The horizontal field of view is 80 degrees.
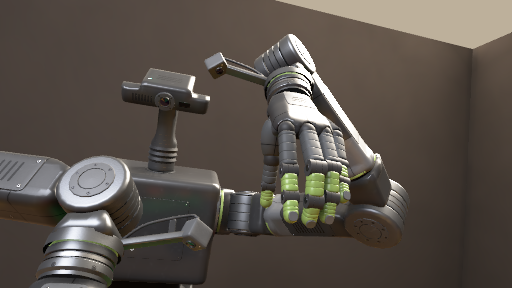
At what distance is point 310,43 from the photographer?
2.073 m

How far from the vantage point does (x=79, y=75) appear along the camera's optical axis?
1.751m

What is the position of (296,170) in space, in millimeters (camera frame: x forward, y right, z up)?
(286, 38, -25)

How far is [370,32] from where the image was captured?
7.149 ft

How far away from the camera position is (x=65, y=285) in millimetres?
240

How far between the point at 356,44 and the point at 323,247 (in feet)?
4.609

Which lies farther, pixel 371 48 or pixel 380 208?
pixel 371 48

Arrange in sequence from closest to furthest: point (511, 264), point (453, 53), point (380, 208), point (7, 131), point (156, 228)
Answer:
point (380, 208) → point (156, 228) → point (7, 131) → point (511, 264) → point (453, 53)

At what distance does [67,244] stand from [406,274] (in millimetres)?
2315

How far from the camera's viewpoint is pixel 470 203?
2.187 meters

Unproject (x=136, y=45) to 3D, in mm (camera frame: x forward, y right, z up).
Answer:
(1832, -716, 591)

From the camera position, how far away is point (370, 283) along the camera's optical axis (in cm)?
201.8

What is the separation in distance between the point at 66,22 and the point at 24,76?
1.259 ft

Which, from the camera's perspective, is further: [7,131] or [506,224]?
[506,224]

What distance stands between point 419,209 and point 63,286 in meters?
2.329

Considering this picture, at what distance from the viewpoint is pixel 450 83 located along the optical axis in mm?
2287

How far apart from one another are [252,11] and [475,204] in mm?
2038

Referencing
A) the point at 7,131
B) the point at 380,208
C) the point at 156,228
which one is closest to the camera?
the point at 380,208

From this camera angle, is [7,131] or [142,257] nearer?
[142,257]

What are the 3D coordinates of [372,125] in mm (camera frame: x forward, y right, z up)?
(2120, 808, 128)

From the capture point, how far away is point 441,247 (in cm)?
215.3

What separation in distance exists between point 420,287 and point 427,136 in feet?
3.442

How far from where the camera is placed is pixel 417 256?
2108mm
